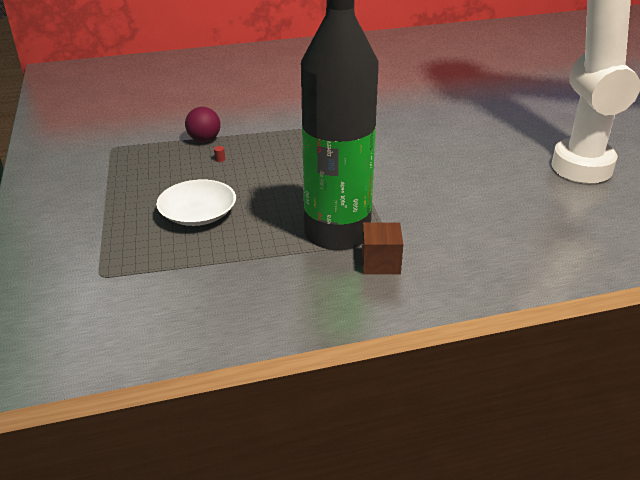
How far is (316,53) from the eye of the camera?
73.7 cm

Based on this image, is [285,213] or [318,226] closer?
[318,226]

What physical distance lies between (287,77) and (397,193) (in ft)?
1.51

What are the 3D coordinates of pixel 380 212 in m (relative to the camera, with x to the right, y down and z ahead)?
(0.084, -0.038, 0.939)

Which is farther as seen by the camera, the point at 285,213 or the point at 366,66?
the point at 285,213

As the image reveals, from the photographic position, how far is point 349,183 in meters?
0.81

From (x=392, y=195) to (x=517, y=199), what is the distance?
17.7 centimetres

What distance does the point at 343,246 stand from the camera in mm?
864

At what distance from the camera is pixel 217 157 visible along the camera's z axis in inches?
41.24

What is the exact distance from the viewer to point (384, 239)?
80.9cm

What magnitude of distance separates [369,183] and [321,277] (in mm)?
130

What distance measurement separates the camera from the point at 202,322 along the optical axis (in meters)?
0.76

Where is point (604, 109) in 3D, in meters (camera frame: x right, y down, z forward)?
(0.390, -0.179, 0.931)

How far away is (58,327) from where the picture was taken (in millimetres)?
756

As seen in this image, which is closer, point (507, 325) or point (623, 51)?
point (507, 325)

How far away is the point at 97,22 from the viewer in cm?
137.7

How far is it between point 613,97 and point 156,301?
65.9cm
